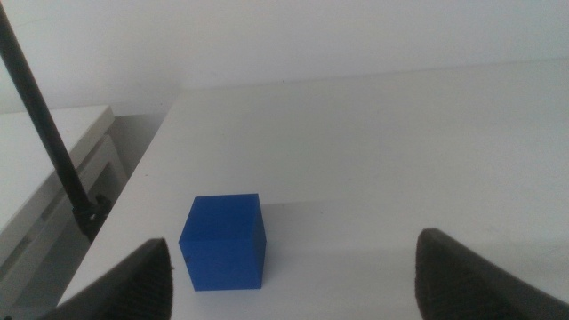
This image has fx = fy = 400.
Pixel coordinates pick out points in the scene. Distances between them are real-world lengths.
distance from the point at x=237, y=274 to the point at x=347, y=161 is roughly 186 mm
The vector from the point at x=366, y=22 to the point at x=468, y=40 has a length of 146 mm.
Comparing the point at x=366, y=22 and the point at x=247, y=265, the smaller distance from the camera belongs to the point at x=247, y=265.
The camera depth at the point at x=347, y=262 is 296 mm.
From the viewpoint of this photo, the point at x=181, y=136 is 490 mm away.
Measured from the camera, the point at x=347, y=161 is 410 mm away.
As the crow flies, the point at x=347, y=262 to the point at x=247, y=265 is 77 mm.
